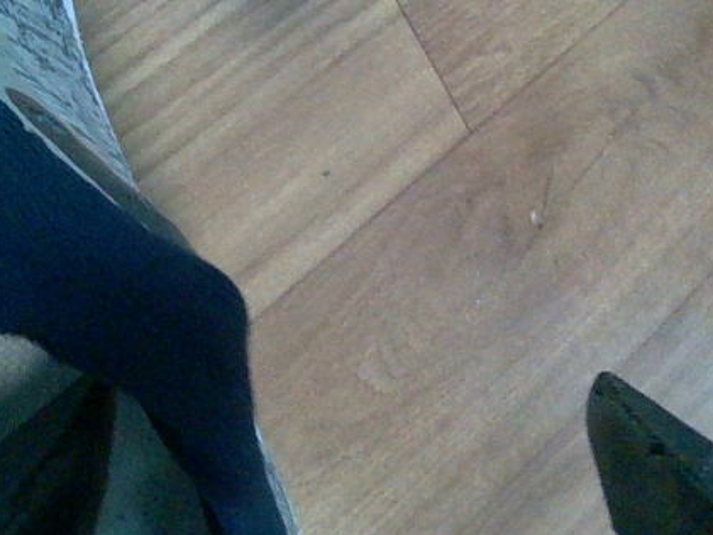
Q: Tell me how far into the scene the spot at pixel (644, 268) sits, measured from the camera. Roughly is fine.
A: About 0.25 m.
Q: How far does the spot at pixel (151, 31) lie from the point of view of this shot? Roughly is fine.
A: About 0.16 m.
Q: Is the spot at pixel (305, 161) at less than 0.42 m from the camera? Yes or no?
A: yes
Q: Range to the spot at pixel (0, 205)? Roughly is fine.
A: Around 0.05 m.
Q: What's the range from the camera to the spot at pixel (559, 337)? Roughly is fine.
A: Estimated at 0.24 m.
